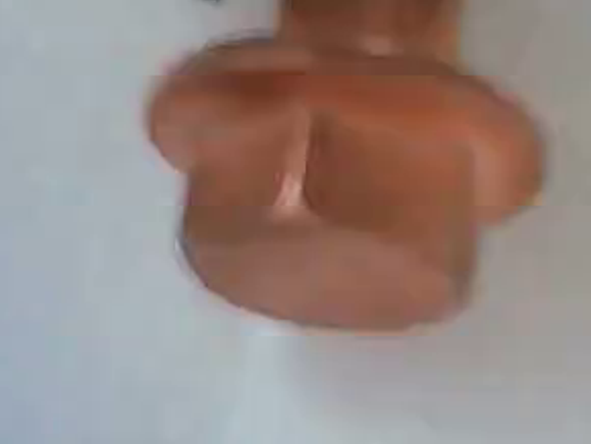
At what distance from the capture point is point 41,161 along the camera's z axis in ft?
0.451

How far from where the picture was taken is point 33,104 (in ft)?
0.438

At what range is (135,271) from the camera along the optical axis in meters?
0.148

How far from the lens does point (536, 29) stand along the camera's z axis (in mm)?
122

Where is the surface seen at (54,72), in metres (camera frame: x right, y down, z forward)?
(-0.034, -0.021, 0.131)

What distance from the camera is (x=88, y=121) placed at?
13.4 centimetres

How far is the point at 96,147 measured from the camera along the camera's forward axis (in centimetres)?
13.6

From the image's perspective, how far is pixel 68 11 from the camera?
0.127 metres

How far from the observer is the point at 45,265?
0.483ft

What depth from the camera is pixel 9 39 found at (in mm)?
129
